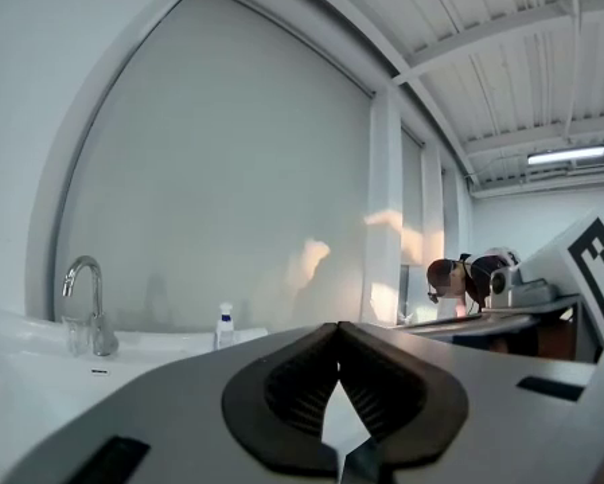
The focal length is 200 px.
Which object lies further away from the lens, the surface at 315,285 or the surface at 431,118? the surface at 431,118
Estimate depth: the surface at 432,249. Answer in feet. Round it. 6 ft
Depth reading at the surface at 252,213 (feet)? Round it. 3 ft
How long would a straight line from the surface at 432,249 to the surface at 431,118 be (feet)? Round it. 5 ft
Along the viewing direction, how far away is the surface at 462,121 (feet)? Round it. 6 ft
